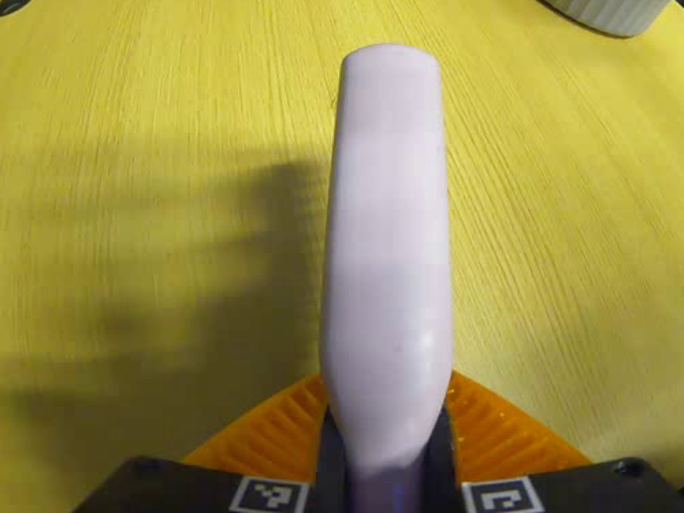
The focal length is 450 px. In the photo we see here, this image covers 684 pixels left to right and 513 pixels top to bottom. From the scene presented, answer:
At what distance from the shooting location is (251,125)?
0.253m

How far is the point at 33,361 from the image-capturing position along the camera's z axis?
185 millimetres

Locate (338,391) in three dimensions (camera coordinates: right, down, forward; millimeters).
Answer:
(-1, 41, 111)

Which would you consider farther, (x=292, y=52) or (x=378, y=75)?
(x=292, y=52)

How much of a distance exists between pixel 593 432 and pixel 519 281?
0.370ft

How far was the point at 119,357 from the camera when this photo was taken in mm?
195

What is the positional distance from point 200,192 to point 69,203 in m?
0.083

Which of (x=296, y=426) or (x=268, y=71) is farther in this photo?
(x=268, y=71)

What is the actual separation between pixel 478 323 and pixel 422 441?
4.95 inches

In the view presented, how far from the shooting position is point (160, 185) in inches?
9.14

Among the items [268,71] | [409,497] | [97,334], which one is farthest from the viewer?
[268,71]

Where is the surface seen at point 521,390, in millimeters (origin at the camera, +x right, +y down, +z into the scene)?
(91, 84, 208)

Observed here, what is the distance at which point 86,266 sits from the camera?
0.209 m

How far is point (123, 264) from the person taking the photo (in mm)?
213

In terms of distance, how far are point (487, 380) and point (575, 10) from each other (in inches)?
16.16

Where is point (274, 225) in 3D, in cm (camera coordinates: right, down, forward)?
(-3.6, -1.8, 23.1)

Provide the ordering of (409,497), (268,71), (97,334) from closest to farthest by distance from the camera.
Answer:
(409,497), (97,334), (268,71)

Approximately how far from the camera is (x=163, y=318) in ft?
0.676

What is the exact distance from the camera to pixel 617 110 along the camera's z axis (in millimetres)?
299

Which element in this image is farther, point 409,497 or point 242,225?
point 242,225

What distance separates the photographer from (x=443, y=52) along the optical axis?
0.979 feet

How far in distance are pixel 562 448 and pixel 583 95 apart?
327 millimetres

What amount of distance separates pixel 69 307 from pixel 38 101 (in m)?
0.171
